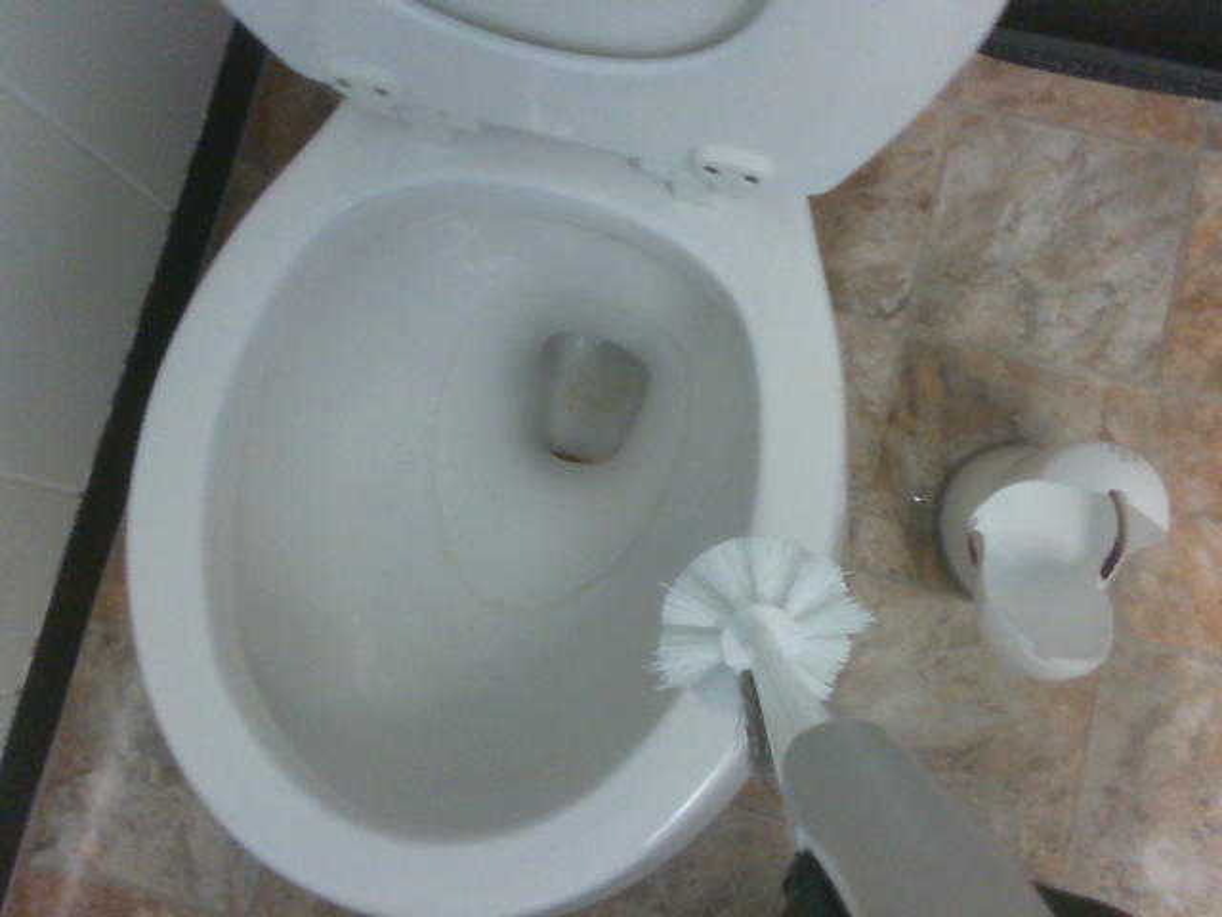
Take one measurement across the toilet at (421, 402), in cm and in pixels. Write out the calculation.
True size ~ 35.2 cm
Edge pixels: (170, 351), (845, 490)
Size in pixels = sqrt((845 - 170)**2 + (490 - 351)**2) = 689 px
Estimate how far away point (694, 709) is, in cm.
55.2
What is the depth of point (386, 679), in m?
0.688
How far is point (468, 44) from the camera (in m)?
0.518
